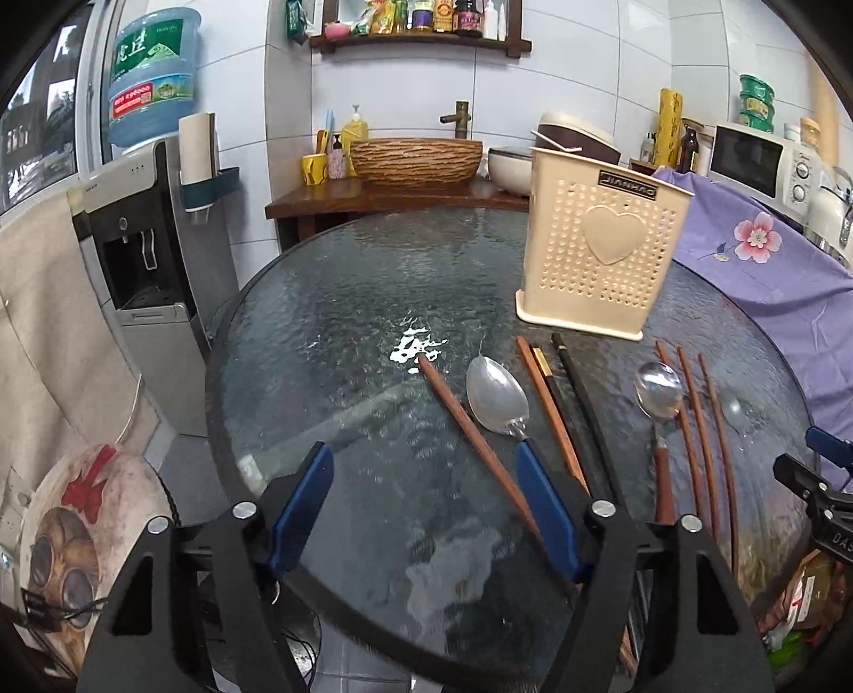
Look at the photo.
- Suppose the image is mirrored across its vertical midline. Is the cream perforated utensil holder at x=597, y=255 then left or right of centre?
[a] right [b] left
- [b]
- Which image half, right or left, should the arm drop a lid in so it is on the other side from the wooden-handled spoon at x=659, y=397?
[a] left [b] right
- [a]
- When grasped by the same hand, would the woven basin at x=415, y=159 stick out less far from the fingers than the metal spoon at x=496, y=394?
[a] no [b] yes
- [a]
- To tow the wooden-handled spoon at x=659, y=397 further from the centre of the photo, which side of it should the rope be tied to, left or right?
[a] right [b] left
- [a]
